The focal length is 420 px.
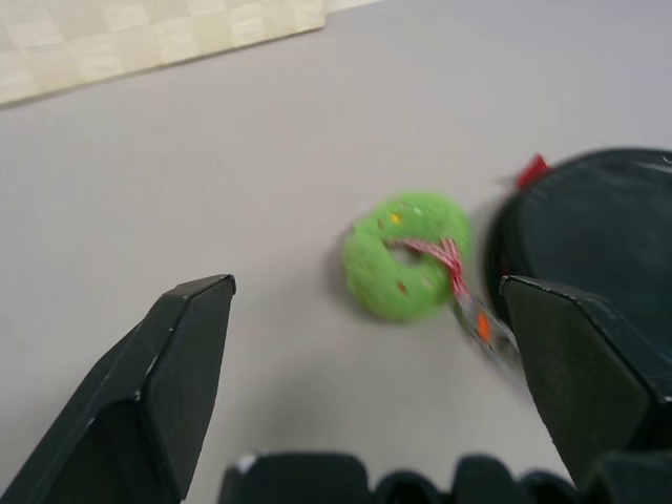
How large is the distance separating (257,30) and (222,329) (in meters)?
0.37

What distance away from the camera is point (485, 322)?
18.1 centimetres

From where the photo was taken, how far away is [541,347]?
0.09 meters

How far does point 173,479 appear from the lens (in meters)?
0.07

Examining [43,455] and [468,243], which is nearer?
[43,455]

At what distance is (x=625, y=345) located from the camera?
65mm

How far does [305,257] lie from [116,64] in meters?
0.26

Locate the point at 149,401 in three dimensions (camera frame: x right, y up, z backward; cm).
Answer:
(-2.7, -2.1, -5.9)

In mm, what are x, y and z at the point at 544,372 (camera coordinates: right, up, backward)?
(43, -25, -85)

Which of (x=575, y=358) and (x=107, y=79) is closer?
(x=575, y=358)

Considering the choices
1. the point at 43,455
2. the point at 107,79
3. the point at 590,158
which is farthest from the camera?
the point at 107,79

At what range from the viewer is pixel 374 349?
183 mm

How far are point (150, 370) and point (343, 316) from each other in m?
0.14

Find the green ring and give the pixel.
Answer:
[407,253]

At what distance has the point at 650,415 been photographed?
0.192ft

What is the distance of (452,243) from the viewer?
195 mm

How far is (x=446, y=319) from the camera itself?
0.637 ft

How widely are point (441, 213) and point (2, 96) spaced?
0.34 metres
